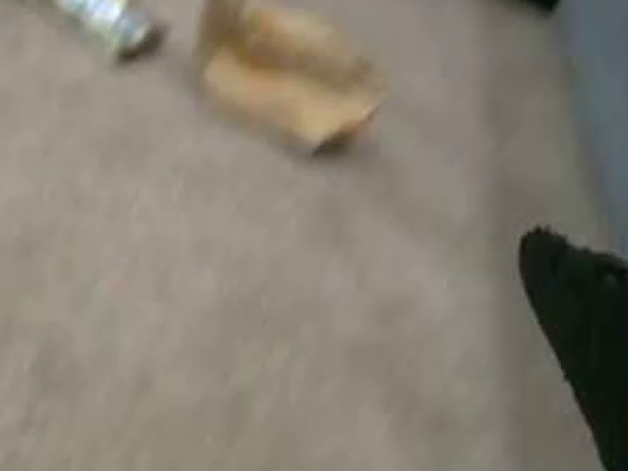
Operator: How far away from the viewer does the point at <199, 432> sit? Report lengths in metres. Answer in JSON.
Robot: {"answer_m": 0.407}
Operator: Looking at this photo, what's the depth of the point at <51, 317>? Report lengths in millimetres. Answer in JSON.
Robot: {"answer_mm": 419}
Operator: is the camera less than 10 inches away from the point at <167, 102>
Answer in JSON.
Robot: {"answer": false}
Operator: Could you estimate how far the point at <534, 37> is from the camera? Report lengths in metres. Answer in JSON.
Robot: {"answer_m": 1.162}
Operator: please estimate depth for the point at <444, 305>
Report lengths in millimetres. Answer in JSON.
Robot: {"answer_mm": 604}
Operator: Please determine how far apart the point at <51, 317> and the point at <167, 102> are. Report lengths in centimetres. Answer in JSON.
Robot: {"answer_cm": 28.3}
